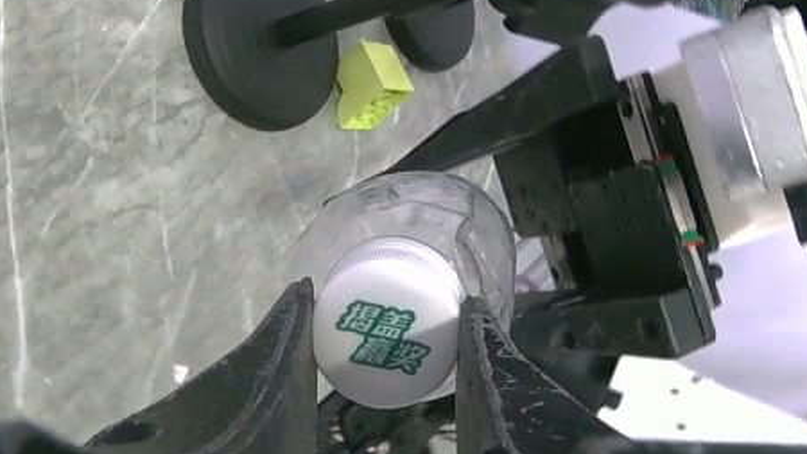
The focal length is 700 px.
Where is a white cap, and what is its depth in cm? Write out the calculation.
Position in the image: (386, 316)
Opposite edges: (377, 406), (396, 238)
Size in pixels = sqrt((396 - 377)^2 + (406 - 238)^2) = 169 px
True size: about 3.3 cm
Distance = focal length * true size / size in pixels = 700 * 3.3 / 169 = 13.7 cm
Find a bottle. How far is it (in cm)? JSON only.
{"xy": [406, 244], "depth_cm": 13.8}
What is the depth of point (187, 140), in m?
0.384
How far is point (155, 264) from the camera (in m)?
0.365
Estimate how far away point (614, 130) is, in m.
0.240
